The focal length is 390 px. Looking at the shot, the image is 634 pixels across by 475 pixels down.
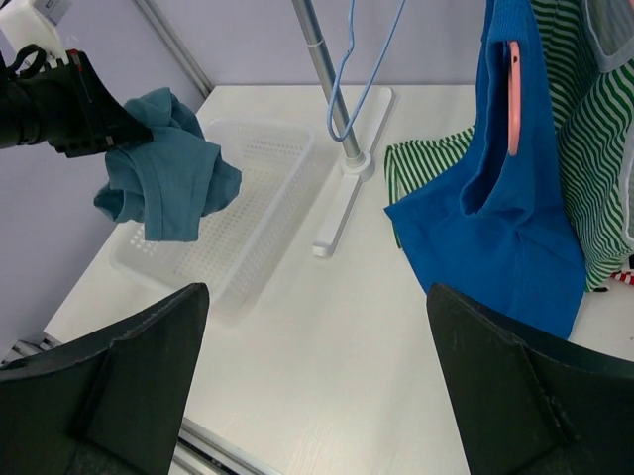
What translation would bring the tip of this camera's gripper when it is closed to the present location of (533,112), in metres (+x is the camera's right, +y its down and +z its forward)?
(0.161, -0.117, 0.140)

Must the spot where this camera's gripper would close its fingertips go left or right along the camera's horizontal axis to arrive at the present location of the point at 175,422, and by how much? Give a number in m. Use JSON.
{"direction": "left", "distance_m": 0.043}

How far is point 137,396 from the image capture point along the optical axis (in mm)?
93

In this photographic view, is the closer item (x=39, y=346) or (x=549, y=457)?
(x=549, y=457)

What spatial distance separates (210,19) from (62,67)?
1.814ft

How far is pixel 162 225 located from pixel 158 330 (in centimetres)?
42.9

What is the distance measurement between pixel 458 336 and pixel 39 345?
0.903 meters

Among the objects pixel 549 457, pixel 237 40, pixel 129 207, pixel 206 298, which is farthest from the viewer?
pixel 237 40

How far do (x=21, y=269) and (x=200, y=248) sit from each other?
1.213ft

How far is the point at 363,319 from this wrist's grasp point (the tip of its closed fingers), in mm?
414

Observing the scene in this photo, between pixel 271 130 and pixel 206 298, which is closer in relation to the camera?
pixel 206 298

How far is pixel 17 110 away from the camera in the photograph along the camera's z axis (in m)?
0.332

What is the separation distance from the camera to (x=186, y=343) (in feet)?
0.416

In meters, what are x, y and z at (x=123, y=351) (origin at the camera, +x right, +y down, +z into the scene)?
(-0.044, 0.025, 0.087)

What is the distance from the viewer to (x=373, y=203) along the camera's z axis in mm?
647

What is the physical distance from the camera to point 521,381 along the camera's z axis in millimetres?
81

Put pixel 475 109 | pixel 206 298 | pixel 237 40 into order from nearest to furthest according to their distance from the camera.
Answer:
pixel 206 298 < pixel 475 109 < pixel 237 40

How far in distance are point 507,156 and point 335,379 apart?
352mm

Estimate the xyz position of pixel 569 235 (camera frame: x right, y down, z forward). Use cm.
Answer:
(28.6, -0.8, 44.3)

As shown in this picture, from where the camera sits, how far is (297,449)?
1.607 ft

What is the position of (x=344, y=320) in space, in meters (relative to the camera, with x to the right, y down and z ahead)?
(0.033, 0.113, 0.558)

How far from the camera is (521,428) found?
0.267 ft

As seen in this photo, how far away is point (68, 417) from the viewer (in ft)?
0.223

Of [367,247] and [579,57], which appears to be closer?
[579,57]

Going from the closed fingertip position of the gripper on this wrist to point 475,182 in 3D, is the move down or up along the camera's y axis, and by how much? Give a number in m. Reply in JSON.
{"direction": "up", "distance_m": 0.077}

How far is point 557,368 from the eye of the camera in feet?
0.232

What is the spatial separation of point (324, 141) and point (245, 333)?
399 millimetres
